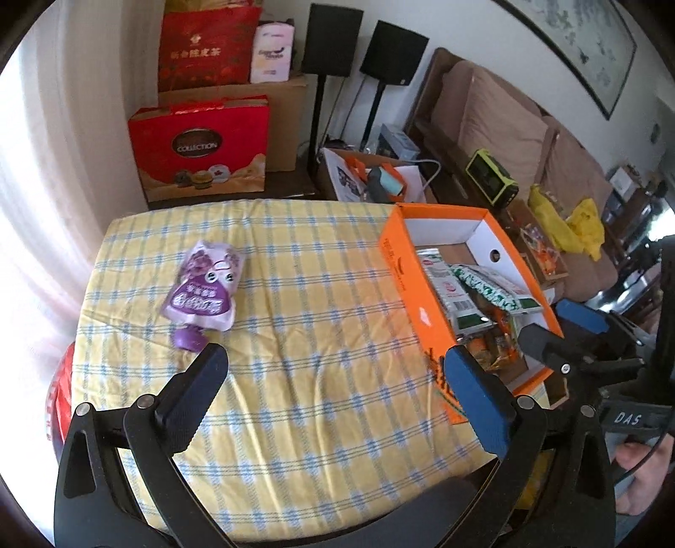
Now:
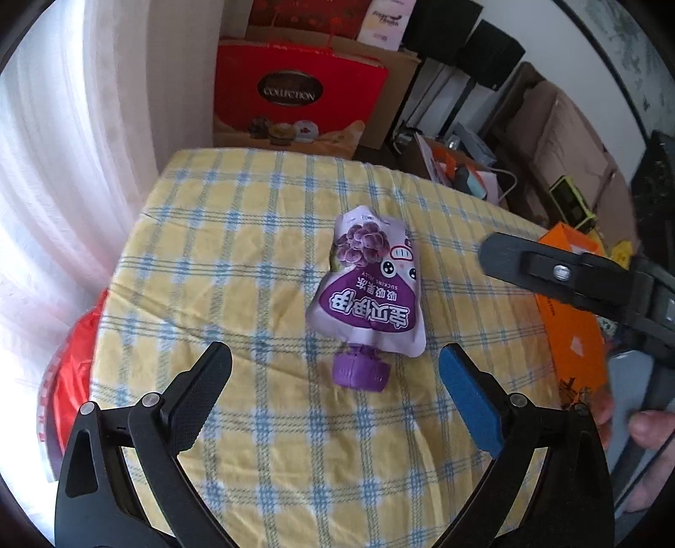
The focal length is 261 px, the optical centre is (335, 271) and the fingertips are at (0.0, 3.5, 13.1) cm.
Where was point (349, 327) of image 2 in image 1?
[183, 314]
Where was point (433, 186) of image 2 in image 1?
[286, 204]
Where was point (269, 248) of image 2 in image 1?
[156, 276]
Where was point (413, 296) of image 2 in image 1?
[226, 292]
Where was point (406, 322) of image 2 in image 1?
[220, 309]
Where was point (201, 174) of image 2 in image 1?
[124, 235]
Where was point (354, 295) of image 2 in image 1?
[186, 296]
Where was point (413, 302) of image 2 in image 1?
[226, 296]
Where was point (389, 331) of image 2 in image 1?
[207, 315]
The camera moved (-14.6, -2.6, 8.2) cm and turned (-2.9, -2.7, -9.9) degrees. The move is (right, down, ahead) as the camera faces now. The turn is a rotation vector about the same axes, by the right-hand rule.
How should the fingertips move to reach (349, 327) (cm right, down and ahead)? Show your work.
Same point in image 1: (183, 314)
Lens distortion: too large to triangulate
Depth by eye ≈ 14.3 cm
Right of the camera = (x - centre x) * depth / focal length = (349 - 335) * 14.3 / 261 = 0.8 cm
Down from the camera = (y - centre y) * depth / focal length = (327 - 271) * 14.3 / 261 = 3.1 cm
From the fingertips = (right, down, depth) - fingertips = (0.8, 3.1, 14.3) - (0.0, 3.5, 13.1) = (0.8, -0.4, 1.2) cm
Between the fingers? maybe
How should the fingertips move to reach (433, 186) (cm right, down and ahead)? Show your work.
Same point in image 1: (286, 204)
Lens distortion: too large to triangulate
Depth by eye ≈ 27.2 cm
Right of the camera ≈ 11.2 cm
Down from the camera ≈ -9.8 cm
From the fingertips = (right, down, depth) - fingertips = (11.2, -9.8, 27.2) - (0.0, 3.5, 13.1) = (11.2, -13.3, 14.1) cm
Between the fingers? no
